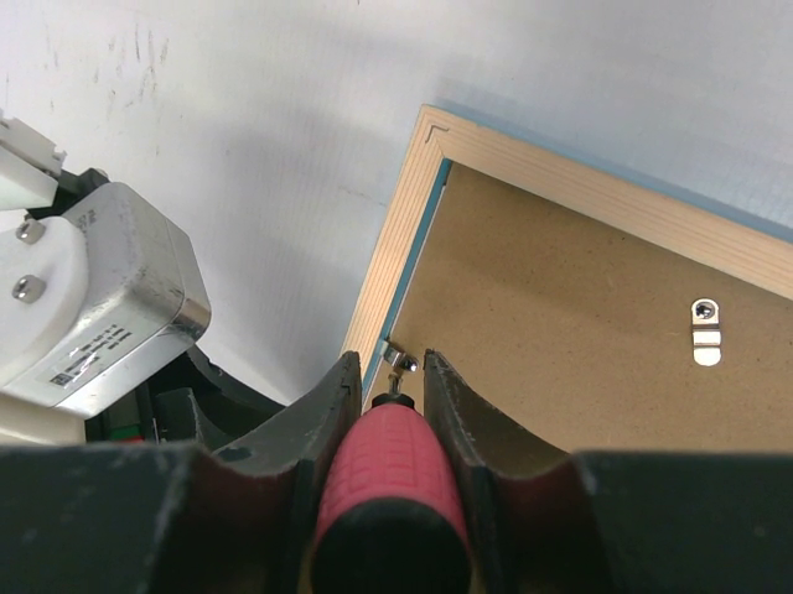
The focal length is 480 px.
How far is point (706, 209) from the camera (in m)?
0.16
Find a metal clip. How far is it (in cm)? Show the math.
Location: (706, 333)
Opposite edges: (706, 298), (706, 365)
Size in pixels = 365 - 298 = 67 px
Actual size ≈ 2.3 cm
Depth = focal length * actual size / size in pixels = 480 * 2.3 / 67 = 16.5 cm
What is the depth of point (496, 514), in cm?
5.5
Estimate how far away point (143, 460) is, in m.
0.03
